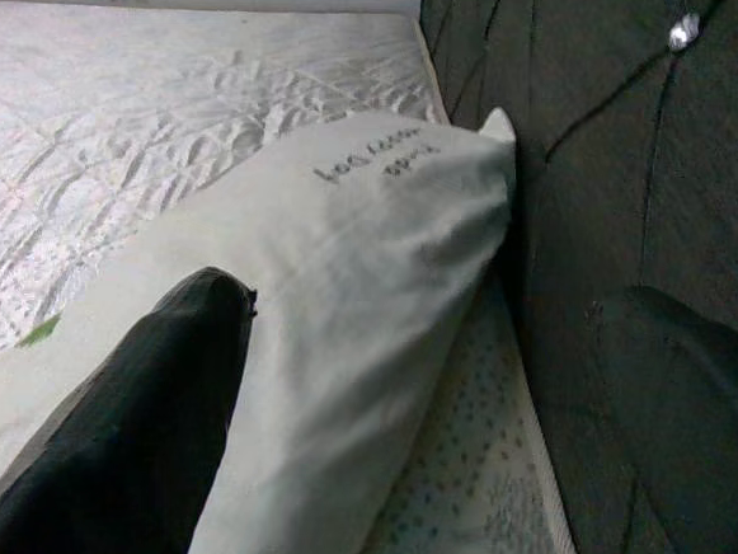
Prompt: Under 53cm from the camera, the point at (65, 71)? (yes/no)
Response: no

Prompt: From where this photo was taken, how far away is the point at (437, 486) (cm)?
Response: about 42.7cm

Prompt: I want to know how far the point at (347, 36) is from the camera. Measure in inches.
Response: about 44.8in

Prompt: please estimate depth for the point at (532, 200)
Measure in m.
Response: about 0.489m

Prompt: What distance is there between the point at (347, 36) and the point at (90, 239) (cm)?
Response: about 74.8cm

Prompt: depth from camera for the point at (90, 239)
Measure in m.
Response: about 0.652m

